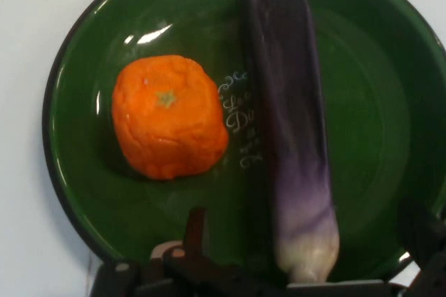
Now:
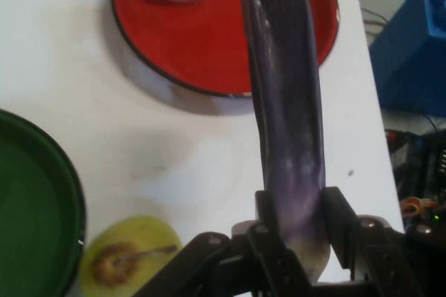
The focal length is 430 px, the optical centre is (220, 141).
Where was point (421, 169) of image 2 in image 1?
out of view
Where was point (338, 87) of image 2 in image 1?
out of view
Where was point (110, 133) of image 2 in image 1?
out of view
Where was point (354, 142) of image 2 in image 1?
out of view
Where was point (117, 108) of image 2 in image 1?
out of view
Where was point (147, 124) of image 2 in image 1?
out of view
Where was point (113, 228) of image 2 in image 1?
out of view
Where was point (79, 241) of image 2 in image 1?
out of view
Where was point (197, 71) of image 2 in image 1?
out of view
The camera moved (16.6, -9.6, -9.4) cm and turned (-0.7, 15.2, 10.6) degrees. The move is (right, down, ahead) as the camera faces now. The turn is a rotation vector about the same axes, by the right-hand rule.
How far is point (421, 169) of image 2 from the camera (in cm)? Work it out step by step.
Same point in image 1: out of view, so can't triangulate
Estimated depth ≈ 74.7 cm
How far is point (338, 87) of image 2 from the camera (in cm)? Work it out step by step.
Same point in image 1: out of view, so can't triangulate
Estimated depth ≈ 48.0 cm
